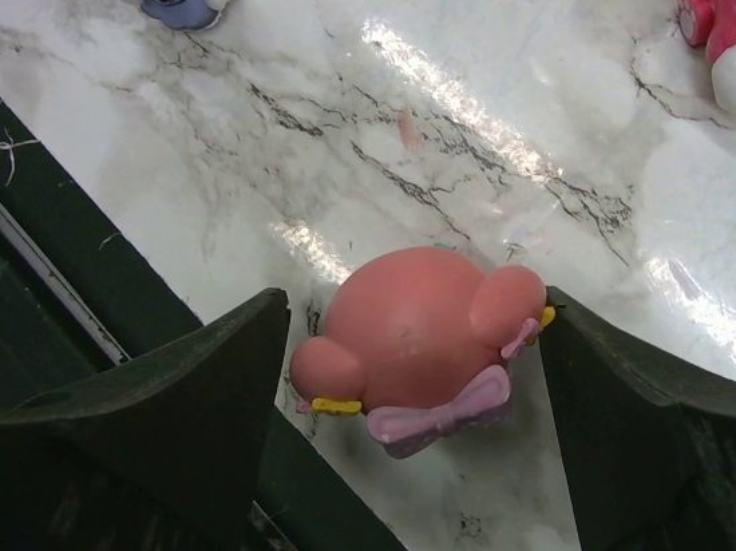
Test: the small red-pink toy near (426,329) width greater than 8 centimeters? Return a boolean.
False
